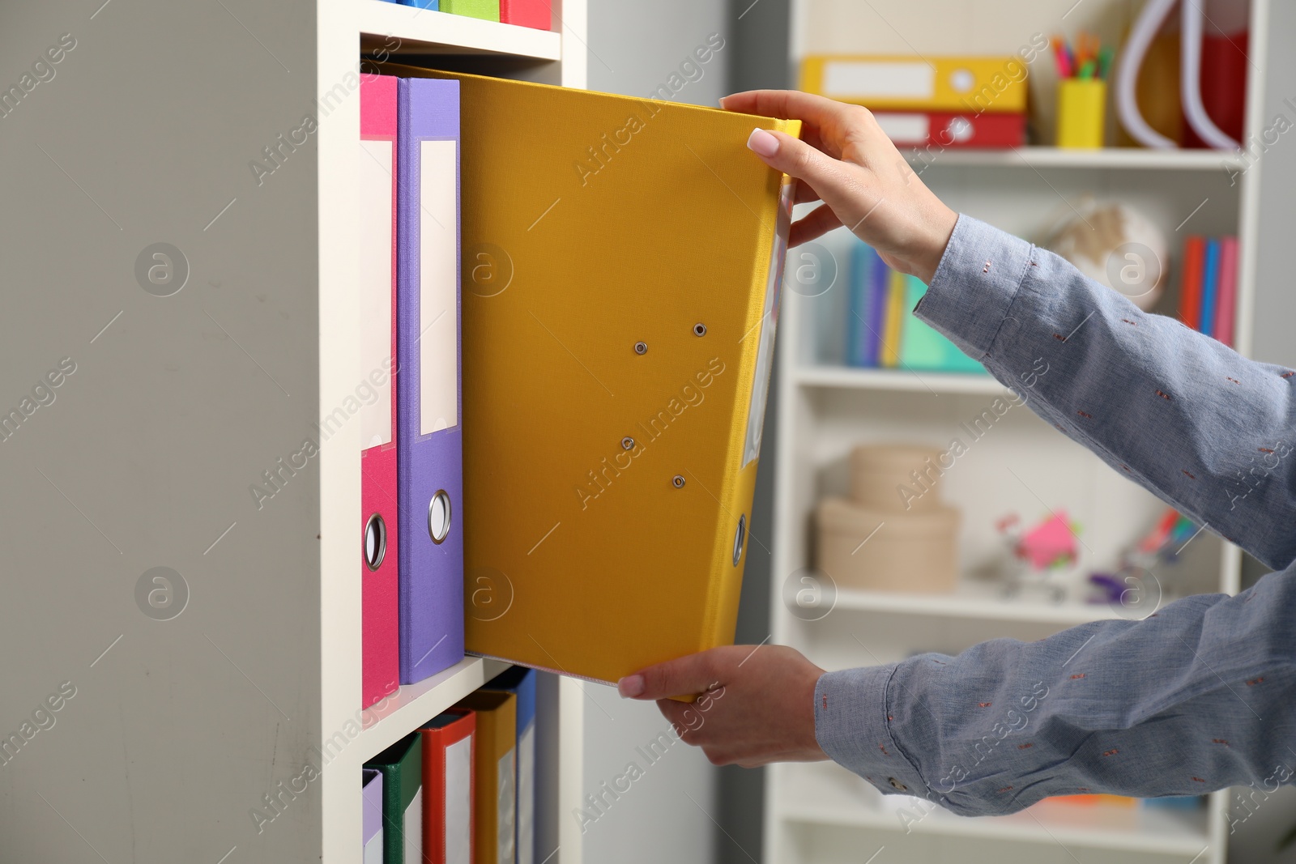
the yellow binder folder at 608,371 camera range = 32.2 in
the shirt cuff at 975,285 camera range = 36.8 in
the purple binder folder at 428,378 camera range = 30.9 in
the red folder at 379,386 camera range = 29.2 in
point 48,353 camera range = 28.3 in
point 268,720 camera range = 27.5 in
